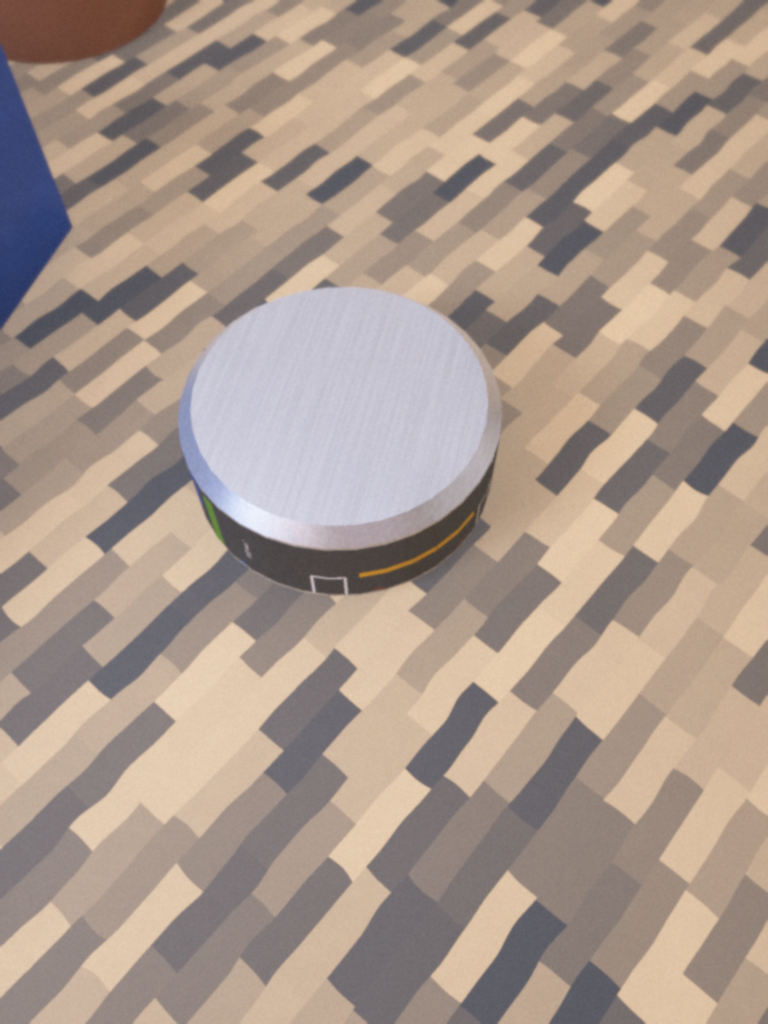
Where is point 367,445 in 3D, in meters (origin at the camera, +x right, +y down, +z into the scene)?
(-0.004, -0.017, 0.222)

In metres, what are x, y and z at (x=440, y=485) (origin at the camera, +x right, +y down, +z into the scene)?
(0.014, -0.006, 0.216)

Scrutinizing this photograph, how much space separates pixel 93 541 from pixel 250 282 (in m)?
0.105

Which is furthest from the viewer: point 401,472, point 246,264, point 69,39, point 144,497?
point 69,39

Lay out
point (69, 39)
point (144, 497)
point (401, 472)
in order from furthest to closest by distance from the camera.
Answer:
point (69, 39) → point (144, 497) → point (401, 472)

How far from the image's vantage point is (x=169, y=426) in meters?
0.268

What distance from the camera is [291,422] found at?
22.6 cm

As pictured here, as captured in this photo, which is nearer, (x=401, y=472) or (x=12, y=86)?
(x=401, y=472)

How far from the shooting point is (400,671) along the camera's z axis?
22.9 cm

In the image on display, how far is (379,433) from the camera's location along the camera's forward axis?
0.734ft

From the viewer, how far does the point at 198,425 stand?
0.225 metres

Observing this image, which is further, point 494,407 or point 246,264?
point 246,264

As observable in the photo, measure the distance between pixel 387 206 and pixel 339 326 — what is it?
0.313 ft

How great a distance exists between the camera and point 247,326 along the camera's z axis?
0.242 meters

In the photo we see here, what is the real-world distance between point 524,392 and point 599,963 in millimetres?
158

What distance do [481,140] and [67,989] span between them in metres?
0.301

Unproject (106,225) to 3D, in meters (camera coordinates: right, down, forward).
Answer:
(-0.098, -0.101, 0.312)

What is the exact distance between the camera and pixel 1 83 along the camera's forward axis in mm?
258

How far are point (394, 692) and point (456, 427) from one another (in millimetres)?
69

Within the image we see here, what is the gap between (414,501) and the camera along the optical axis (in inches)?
8.41

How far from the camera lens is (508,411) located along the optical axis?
27.0 centimetres

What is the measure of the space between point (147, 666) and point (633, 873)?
12.9cm
